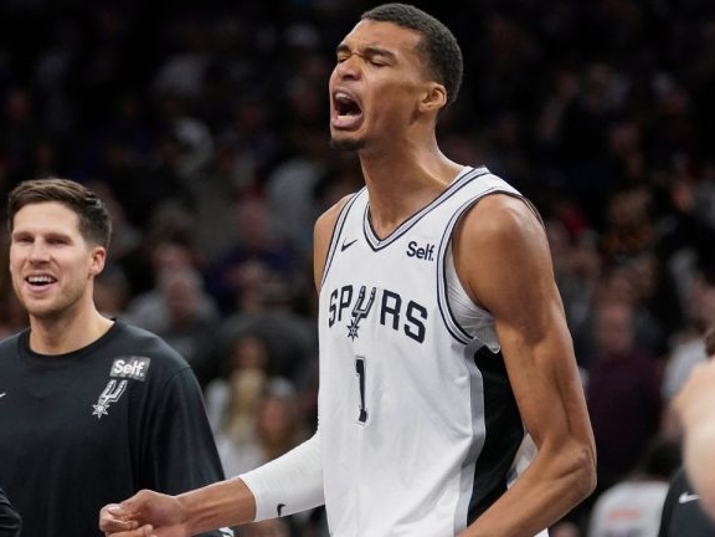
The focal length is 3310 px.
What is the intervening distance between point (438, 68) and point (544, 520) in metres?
1.72

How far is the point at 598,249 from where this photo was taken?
24457 mm

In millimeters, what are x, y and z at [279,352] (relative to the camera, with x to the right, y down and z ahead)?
(-517, 559, 22082)

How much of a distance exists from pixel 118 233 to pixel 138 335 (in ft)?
48.4

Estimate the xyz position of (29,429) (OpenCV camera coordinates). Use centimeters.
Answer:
(-113, 56, 1145)

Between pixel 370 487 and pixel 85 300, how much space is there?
2.83 metres

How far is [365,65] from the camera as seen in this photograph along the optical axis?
980 centimetres

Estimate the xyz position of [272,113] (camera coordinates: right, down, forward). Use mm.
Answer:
(-779, -1415, 30319)

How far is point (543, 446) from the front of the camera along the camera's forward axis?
890 cm

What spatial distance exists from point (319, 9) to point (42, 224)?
21915 mm

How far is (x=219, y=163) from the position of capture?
1106 inches

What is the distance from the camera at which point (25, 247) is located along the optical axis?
11923 millimetres

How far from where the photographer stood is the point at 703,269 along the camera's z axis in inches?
922

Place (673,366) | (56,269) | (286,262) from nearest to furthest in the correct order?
(56,269)
(673,366)
(286,262)

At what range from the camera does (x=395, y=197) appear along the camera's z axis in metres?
9.87

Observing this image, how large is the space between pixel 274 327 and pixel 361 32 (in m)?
12.3

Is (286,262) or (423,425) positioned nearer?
(423,425)

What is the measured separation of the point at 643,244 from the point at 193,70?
903cm

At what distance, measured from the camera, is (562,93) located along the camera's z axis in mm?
29300

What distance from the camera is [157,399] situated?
11.4 metres

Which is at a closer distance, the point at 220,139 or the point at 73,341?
the point at 73,341

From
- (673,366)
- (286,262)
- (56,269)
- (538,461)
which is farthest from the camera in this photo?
(286,262)

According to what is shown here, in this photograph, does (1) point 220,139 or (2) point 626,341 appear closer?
(2) point 626,341
